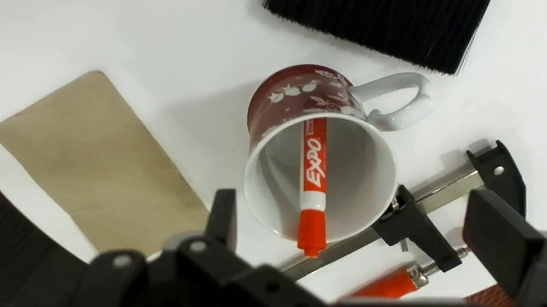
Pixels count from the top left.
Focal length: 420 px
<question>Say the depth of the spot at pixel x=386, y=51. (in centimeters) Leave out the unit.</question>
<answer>29.5</answer>
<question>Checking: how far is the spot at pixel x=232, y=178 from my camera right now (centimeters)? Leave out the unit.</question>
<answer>35.2</answer>
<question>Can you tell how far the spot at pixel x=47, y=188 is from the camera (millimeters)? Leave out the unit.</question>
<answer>344</answer>
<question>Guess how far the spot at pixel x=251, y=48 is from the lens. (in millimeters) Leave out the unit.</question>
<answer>301</answer>
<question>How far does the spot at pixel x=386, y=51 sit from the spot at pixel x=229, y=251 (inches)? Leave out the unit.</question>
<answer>8.8</answer>
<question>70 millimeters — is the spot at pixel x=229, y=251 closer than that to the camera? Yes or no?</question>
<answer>no</answer>
